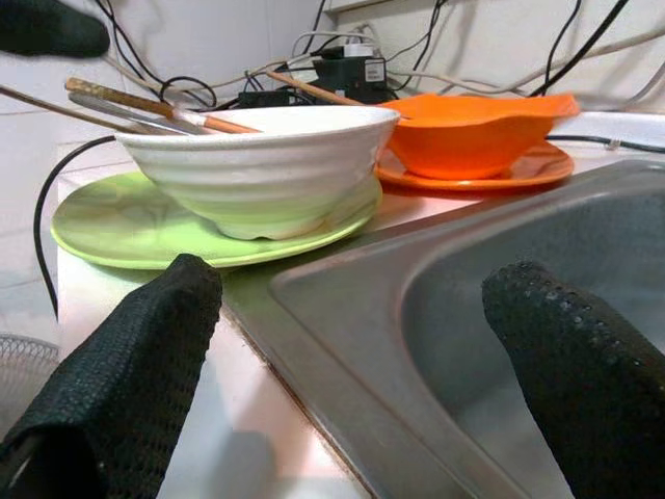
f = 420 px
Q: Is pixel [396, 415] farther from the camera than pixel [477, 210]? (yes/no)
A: No
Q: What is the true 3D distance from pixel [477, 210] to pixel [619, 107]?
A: 32.1 cm
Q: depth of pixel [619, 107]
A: 47.5 cm
